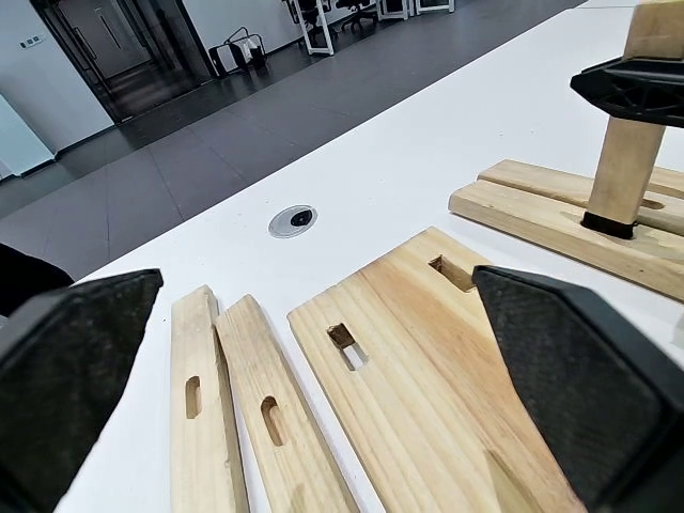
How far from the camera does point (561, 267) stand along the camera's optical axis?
0.799ft

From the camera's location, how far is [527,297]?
71 mm

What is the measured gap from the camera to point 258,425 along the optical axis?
196 mm

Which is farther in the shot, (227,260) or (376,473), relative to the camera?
(227,260)

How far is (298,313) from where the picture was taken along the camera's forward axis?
248 mm

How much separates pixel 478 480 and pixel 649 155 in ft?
0.659

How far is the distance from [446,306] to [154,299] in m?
0.174

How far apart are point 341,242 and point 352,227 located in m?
0.025

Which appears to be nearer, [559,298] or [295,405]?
[559,298]

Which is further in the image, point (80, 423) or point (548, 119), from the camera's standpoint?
point (548, 119)

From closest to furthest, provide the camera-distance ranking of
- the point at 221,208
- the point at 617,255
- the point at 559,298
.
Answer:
the point at 559,298 < the point at 617,255 < the point at 221,208

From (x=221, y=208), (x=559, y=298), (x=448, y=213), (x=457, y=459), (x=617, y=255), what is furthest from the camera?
(x=221, y=208)

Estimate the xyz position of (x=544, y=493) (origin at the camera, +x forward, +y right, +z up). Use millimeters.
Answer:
(138, 88, -95)

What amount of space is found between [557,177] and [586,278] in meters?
0.102

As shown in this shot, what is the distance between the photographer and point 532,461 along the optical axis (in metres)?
0.145

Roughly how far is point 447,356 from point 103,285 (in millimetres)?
171

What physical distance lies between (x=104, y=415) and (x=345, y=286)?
0.631 ft

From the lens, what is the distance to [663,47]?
0.507 ft

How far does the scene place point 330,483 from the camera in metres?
0.165

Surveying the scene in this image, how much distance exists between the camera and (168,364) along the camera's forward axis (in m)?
0.283

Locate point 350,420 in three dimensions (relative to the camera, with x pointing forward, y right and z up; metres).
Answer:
(0.179, 0.006, -0.084)

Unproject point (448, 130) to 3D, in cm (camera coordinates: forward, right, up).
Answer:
(44.3, 15.0, 19.0)

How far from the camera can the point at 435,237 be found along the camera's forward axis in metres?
0.264
